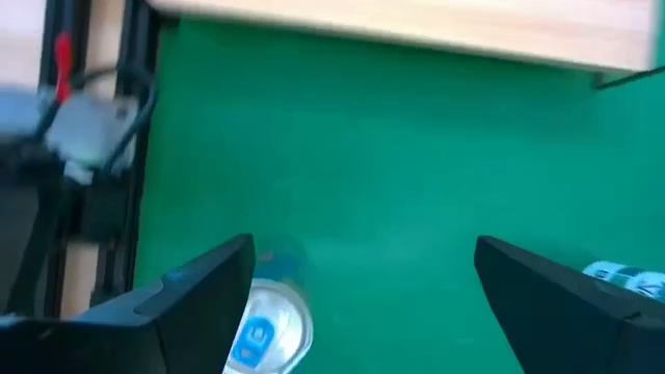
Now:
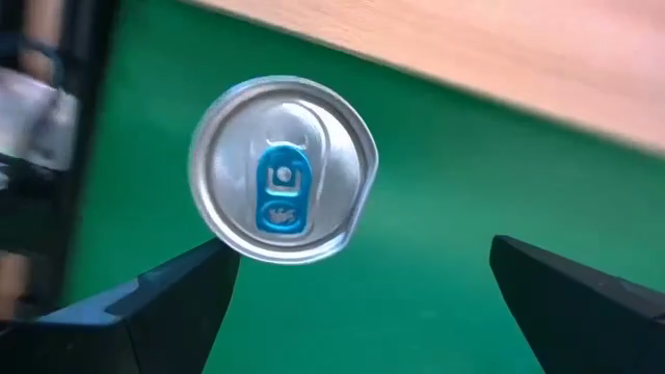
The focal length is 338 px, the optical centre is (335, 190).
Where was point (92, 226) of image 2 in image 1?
[153, 217]
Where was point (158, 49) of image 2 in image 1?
[197, 59]
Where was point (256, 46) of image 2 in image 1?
[273, 45]
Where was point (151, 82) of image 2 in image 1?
[194, 85]
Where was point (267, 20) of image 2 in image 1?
[293, 11]
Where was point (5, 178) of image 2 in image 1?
[90, 172]
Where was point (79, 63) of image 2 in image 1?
[142, 74]
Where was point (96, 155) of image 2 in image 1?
[152, 153]
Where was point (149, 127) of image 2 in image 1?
[195, 121]
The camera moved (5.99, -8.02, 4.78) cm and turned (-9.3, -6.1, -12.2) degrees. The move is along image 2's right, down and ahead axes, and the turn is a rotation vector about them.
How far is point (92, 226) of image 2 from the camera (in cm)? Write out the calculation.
Same point in image 1: (153, 217)
Lens distortion: small
Without the rotation = (153, 217) rotated by (9.3, 6.1, 12.2) degrees = (200, 129)
Shift in x = 200 - 92 = 108 px
Pixels from centre = 200 - 335 = -135 px
Depth = (focal length * move right - pixels from centre * move ahead) / shift = (338 * 5.99 - (-135) * 4.78) / 108 = (2024.62 - (-645.3)) / 108 = 2669.92 / 108 = 24.7 cm
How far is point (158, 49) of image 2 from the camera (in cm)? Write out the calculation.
Same point in image 1: (197, 59)
Lens distortion: small
Without the rotation = (197, 59) rotated by (9.3, 6.1, 12.2) degrees = (265, -28)
Shift in x = 265 - 158 = 107 px
Pixels from centre = 265 - 335 = -70 px
Depth = (focal length * move right - pixels from centre * move ahead) / shift = (338 * 5.99 - (-70) * 4.78) / 107 = (2024.62 - (-334.6)) / 107 = 2359.22 / 107 = 22.0 cm
